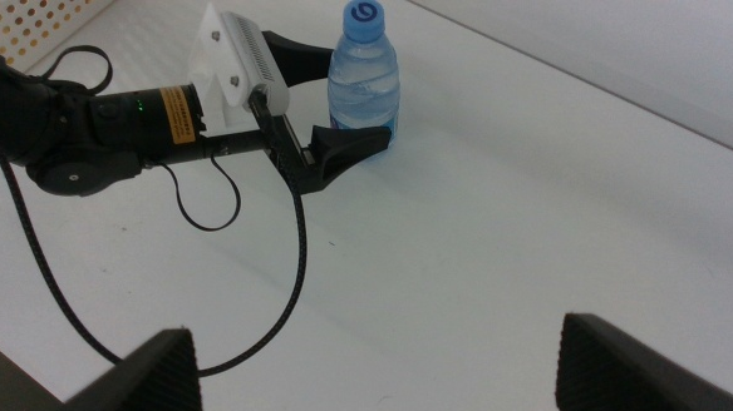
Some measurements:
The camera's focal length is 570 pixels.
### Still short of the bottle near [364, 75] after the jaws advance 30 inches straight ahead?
Nope

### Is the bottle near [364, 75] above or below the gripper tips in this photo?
Above

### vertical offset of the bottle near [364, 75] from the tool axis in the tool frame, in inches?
1.1 up

